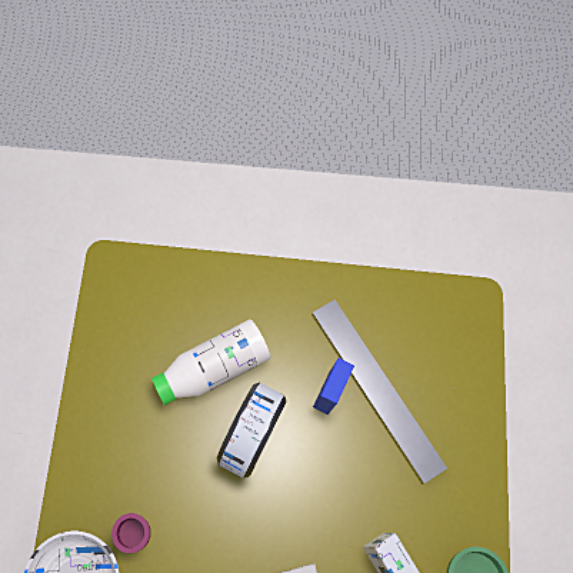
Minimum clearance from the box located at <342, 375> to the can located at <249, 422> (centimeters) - 3.0 centimetres
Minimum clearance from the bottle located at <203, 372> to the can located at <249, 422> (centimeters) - 2.0 centimetres
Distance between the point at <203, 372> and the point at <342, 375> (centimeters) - 13.3 centimetres
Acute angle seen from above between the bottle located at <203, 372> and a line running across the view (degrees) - 29°
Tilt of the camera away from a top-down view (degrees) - 18°
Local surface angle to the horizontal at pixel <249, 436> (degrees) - 16°
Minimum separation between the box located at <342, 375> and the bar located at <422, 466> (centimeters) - 0.8 centimetres
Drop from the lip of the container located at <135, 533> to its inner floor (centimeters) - 2.2 centimetres
